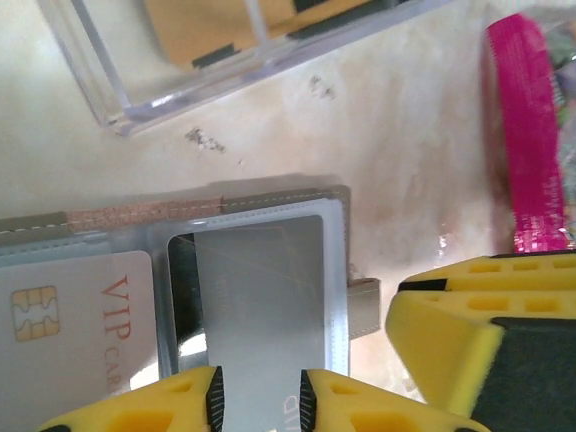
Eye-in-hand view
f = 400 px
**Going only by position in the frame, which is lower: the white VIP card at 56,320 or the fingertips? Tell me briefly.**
In the frame, the fingertips appear lower than the white VIP card at 56,320.

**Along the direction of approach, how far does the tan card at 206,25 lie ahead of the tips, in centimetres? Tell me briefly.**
Close to 3.5 centimetres.

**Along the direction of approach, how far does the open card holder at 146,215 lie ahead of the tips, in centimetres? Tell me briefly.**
Close to 3.1 centimetres.

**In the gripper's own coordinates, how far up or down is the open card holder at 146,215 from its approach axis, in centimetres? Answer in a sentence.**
Go 3.1 centimetres up.

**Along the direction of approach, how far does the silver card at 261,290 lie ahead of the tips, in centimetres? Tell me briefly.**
Close to 3.4 centimetres.

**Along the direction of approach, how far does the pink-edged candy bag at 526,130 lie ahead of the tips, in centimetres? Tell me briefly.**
Close to 15.2 centimetres.

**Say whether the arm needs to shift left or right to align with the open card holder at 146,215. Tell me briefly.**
My answer: left.

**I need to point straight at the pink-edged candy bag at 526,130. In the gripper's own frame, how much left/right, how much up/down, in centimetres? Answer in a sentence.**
It's 14.5 centimetres right and 3.4 centimetres up.

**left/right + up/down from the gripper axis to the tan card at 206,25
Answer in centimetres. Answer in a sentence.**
Move the gripper 1.4 centimetres left and 7.8 centimetres up.

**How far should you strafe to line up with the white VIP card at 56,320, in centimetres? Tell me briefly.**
4.6 centimetres left, more or less.

